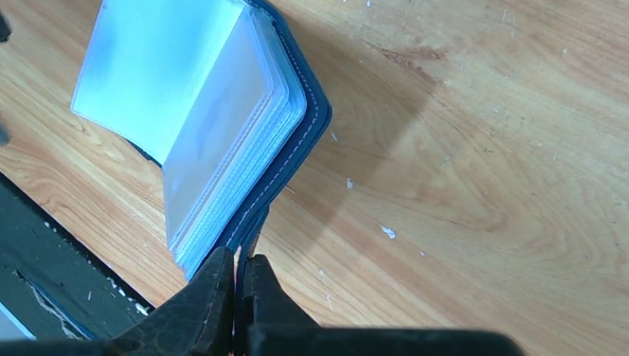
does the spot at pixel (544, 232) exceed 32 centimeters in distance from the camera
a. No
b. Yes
a. No
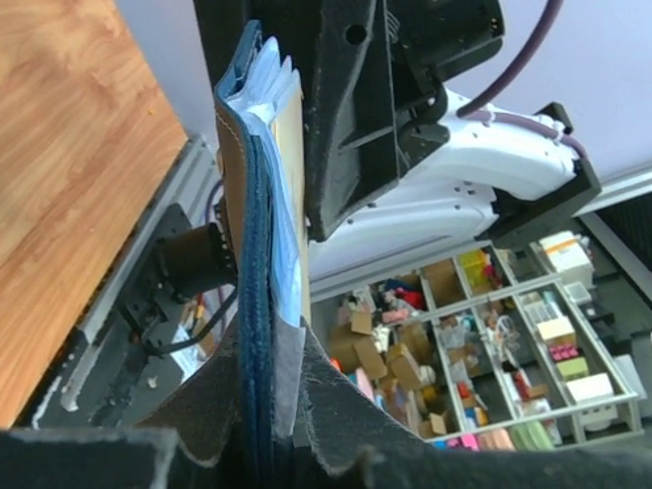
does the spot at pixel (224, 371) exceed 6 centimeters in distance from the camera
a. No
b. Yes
b. Yes
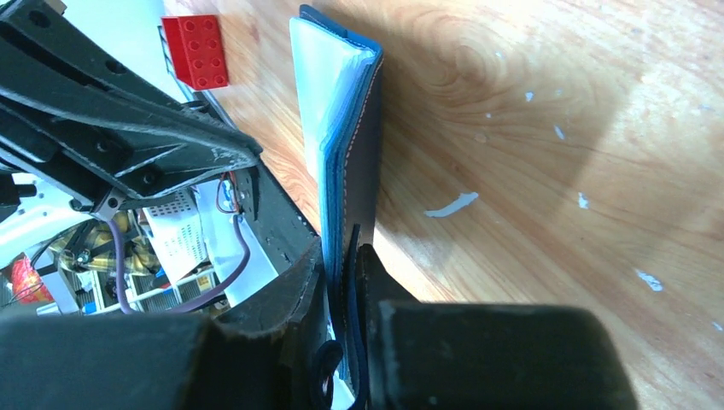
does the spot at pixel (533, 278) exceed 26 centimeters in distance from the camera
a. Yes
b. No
b. No
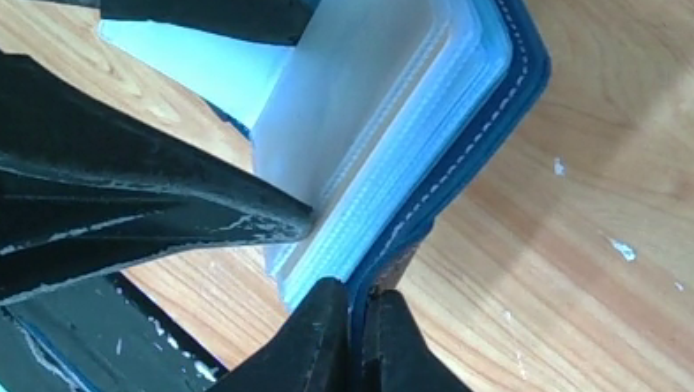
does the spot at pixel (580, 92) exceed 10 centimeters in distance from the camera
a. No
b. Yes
b. Yes
